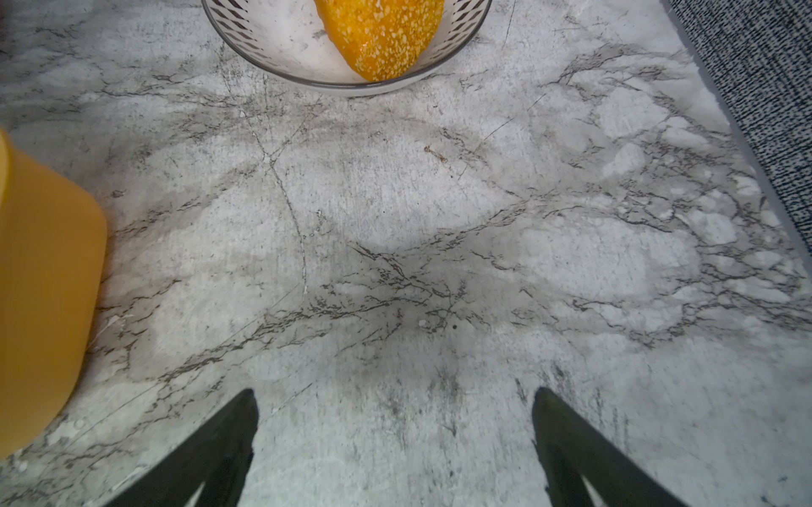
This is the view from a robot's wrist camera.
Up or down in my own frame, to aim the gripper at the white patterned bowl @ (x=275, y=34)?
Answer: Shift up.
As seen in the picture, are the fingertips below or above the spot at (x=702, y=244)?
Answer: In the picture, the fingertips are below the spot at (x=702, y=244).
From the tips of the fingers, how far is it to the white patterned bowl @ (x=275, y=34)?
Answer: About 26 centimeters straight-line.
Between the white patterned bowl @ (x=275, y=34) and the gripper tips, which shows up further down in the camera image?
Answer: The gripper tips are further down in the camera image.
